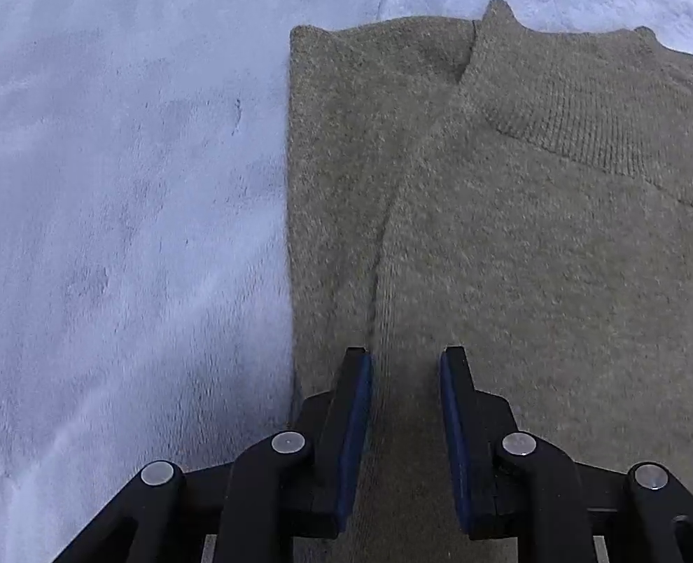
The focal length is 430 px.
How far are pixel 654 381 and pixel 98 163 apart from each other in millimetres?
239

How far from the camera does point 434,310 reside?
0.135 meters

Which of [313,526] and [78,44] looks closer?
[313,526]

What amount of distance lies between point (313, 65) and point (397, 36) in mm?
51

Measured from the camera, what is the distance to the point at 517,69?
15.6cm

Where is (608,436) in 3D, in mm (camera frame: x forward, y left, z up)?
(129, -92, -59)

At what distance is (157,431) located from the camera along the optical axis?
0.405 ft

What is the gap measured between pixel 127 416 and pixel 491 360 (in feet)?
0.395

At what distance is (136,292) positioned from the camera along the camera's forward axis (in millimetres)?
149

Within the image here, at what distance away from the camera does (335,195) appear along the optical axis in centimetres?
14.2

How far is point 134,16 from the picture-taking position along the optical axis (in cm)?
16.3

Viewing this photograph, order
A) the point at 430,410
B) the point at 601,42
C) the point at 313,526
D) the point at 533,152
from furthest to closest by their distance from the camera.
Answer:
the point at 601,42
the point at 533,152
the point at 430,410
the point at 313,526

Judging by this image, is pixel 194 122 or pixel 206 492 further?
pixel 194 122

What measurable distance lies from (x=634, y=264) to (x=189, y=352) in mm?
164

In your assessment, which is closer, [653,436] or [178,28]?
[653,436]

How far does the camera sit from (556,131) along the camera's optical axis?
15.1 cm

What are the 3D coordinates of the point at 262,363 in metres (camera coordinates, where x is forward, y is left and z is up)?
(0.132, 0.027, -0.025)

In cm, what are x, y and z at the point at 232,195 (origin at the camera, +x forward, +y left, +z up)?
(16.1, 4.5, 3.2)

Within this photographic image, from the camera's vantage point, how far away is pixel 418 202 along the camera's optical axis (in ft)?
0.469

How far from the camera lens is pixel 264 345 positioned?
13.4cm

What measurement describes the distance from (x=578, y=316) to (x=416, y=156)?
0.082 metres

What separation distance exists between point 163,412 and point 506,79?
17.7 cm

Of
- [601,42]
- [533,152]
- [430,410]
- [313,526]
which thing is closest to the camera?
[313,526]
